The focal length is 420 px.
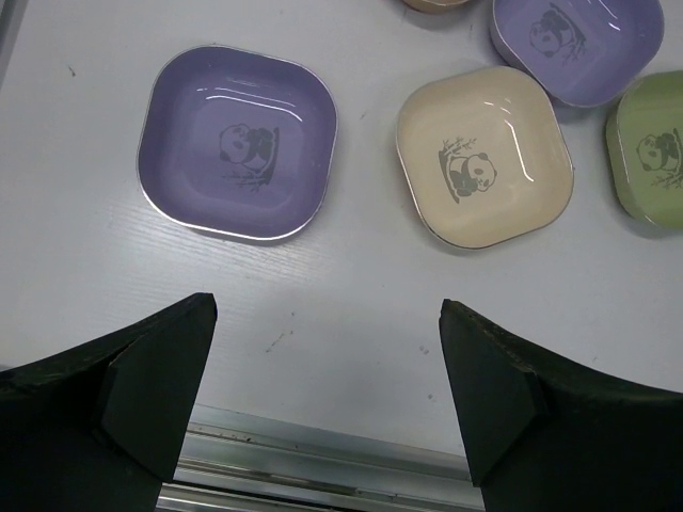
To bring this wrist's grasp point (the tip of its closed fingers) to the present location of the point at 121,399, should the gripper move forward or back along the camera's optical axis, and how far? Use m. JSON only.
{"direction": "back", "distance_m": 0.061}

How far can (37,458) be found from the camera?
0.065 meters

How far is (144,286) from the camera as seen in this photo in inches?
13.16

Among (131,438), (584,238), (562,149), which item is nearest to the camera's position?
(131,438)

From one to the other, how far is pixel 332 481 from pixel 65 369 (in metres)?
0.327

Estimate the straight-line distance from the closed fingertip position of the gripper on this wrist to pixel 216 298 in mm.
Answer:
215

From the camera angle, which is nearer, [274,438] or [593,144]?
[274,438]

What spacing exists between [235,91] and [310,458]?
1.029ft

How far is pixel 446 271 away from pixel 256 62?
23.4cm

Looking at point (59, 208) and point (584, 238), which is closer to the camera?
point (59, 208)

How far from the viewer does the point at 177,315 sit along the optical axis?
120 millimetres

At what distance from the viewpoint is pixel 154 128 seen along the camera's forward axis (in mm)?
319

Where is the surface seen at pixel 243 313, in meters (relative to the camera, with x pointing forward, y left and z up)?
(0.343, 0.080, -0.043)

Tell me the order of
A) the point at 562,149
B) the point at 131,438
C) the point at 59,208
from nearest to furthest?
1. the point at 131,438
2. the point at 59,208
3. the point at 562,149

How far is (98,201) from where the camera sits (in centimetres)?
33.3

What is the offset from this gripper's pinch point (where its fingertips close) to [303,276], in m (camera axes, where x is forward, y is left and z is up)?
(0.202, 0.026, 0.003)

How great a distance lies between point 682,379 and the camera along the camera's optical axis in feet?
1.285

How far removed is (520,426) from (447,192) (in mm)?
309

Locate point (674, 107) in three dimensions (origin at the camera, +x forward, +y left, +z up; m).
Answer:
(0.406, -0.327, 0.150)

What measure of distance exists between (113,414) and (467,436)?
8.9cm

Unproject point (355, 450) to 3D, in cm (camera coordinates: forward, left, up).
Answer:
(35.4, -1.2, -16.2)

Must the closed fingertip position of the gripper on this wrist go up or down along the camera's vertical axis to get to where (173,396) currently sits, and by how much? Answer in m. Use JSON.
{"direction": "down", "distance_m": 0.021}

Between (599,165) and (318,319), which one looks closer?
(318,319)

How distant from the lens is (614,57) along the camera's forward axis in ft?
1.293

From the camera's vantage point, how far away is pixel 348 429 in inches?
13.78

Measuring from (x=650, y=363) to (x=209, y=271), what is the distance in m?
0.409

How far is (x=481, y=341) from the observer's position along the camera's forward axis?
0.105 metres
